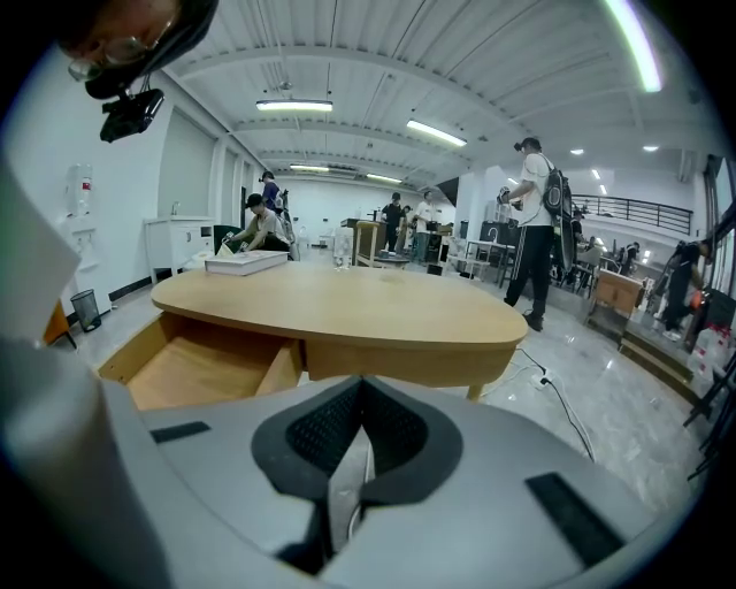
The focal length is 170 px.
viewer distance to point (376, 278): 0.539 m
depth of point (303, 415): 0.071 m
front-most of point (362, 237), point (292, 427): point (292, 427)
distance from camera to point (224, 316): 0.220 m
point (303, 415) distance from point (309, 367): 0.221 m
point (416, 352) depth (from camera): 0.251 m
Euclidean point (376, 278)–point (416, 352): 0.319 m
